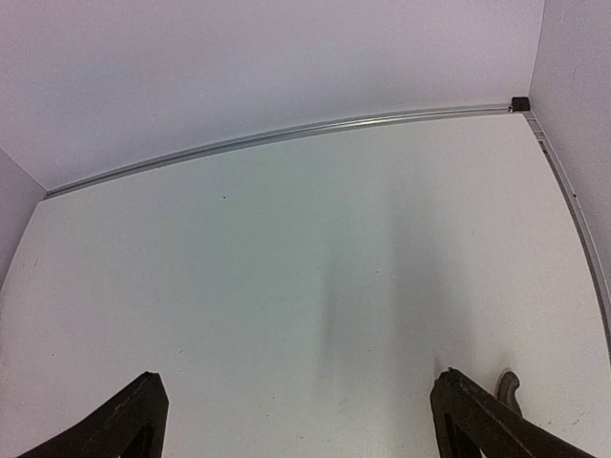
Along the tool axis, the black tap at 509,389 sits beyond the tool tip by 8 cm.
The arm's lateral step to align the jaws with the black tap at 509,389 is 19 cm to the right.
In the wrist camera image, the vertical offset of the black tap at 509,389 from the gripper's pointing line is 15 cm down.
